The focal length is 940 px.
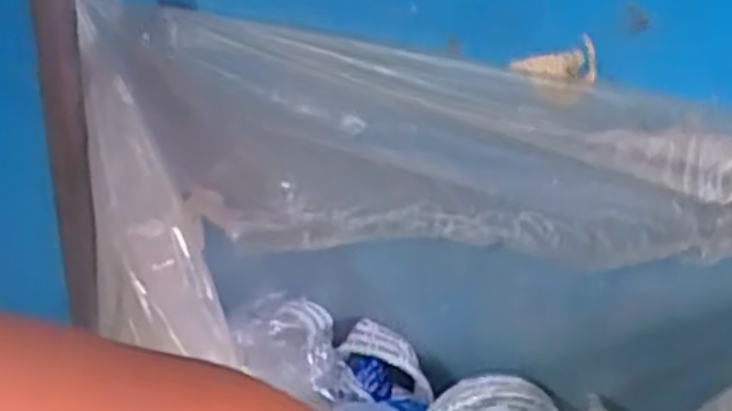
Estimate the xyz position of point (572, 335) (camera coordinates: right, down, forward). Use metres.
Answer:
(0.160, 0.101, 0.714)

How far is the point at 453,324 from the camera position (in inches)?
30.35

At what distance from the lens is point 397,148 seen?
0.627m

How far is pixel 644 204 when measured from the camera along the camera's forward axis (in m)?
0.570

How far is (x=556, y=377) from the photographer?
0.757m

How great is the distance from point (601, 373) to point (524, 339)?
0.067 meters

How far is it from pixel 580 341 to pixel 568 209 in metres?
0.155

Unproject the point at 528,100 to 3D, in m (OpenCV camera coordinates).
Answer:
(0.103, -0.066, 0.588)

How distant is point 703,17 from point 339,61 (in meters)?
0.231

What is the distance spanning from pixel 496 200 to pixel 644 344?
0.565ft

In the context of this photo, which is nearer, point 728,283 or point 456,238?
point 728,283

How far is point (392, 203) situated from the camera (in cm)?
69.2

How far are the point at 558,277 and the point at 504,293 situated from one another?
0.181 ft

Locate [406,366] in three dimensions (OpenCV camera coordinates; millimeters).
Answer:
(36, 138, 805)

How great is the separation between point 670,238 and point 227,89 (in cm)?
31.5

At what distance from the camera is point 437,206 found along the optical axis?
0.671m

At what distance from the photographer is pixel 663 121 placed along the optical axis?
550 millimetres

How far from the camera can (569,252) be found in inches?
25.40

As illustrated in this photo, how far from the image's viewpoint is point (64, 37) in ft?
2.187
